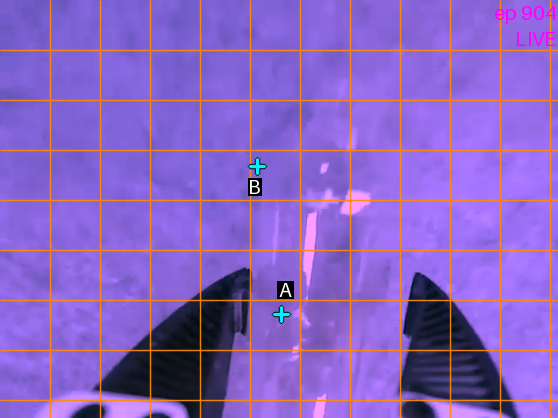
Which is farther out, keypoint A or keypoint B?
keypoint A

